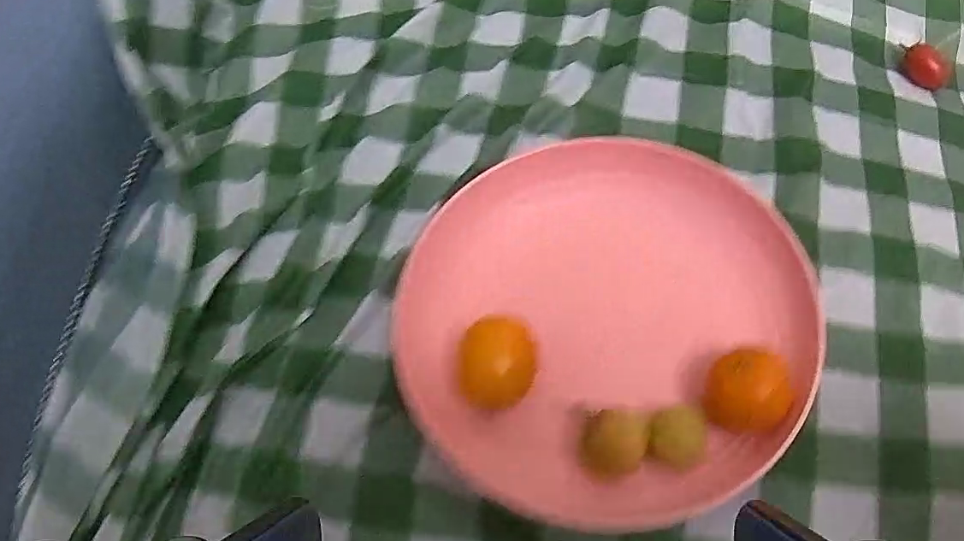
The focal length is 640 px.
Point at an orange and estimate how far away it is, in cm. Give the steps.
Pixel: (498, 356)
Edges: (497, 315), (497, 409)
Span in pixels = 409 - 315 = 94 px
Physical span: about 4.1 cm
Distance from the camera = focal length * physical span / span in pixels = 640 * 4.1 / 94 = 27.9 cm
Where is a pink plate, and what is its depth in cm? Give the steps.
Pixel: (635, 260)
Edges: (401, 278), (814, 391)
Span in pixels = sqrt((814 - 401)^2 + (391 - 278)^2) = 428 px
Physical span: about 19.7 cm
Distance from the camera = focal length * physical span / span in pixels = 640 * 19.7 / 428 = 29.5 cm
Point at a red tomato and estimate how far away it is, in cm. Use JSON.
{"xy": [925, 67], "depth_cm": 34.1}
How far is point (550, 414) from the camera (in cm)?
28.6
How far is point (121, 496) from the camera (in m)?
0.264
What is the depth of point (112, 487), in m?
0.264
